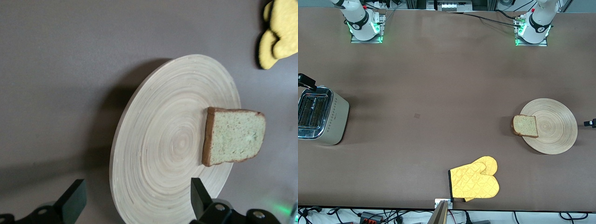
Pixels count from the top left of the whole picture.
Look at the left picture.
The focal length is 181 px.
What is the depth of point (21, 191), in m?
0.197
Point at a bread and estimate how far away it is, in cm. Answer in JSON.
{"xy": [233, 140], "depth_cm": 35.8}
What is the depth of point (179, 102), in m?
0.298
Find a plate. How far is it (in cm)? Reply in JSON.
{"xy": [159, 153], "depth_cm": 29.3}
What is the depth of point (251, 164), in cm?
55.4
